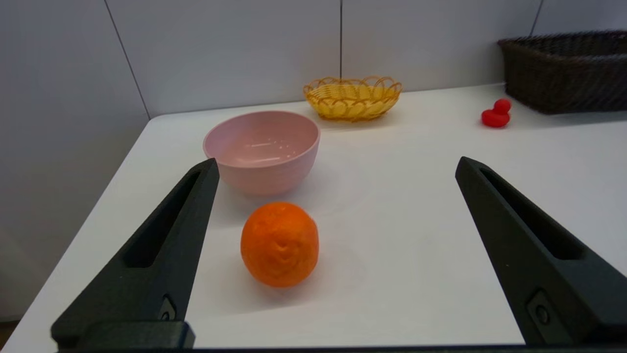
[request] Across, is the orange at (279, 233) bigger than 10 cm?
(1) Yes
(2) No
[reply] (2) No
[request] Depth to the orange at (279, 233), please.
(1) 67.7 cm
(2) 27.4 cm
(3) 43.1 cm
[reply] (2) 27.4 cm
